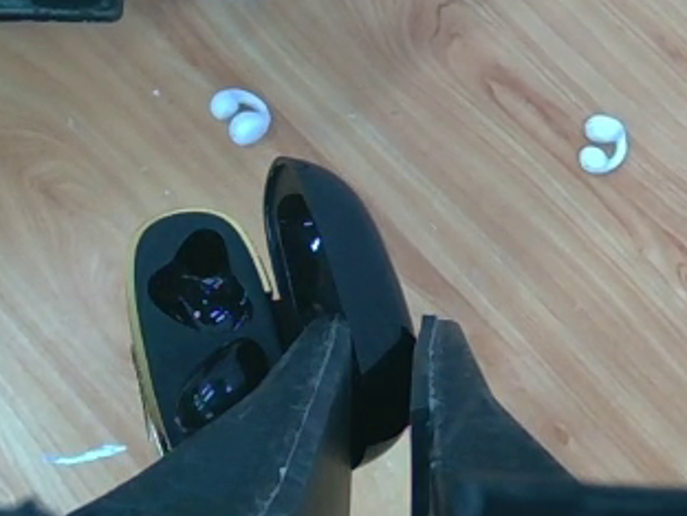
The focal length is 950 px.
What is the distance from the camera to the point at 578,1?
462mm

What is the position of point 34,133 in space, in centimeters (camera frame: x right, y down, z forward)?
(-13.6, -5.5, 42.6)

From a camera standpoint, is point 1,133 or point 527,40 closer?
point 1,133

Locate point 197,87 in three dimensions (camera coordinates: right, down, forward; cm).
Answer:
(-6.6, -7.9, 43.7)

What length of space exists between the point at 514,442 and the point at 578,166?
366 millimetres

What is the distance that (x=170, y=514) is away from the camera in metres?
0.076

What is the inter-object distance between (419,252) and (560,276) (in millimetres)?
66

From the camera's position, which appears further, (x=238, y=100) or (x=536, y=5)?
(x=536, y=5)

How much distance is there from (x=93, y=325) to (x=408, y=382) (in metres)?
0.294

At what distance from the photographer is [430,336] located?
13.0cm

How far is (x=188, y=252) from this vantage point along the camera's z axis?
159mm

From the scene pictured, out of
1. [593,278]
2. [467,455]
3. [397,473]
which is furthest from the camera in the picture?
[593,278]

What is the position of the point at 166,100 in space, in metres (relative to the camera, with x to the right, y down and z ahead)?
(-0.080, -0.072, 0.434)

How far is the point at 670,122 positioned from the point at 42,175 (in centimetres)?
29.4

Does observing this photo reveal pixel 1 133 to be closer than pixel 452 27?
Yes

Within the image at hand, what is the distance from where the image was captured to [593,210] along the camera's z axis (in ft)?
1.433

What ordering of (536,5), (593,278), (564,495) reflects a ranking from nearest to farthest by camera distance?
1. (564,495)
2. (593,278)
3. (536,5)

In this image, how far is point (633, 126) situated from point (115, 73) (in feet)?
0.804

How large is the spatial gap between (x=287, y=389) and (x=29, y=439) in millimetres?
315

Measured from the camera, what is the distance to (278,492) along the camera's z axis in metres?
0.085

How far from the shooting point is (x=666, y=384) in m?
0.420

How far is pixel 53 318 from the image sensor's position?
40.8cm

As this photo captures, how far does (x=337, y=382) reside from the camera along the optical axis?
0.121 meters
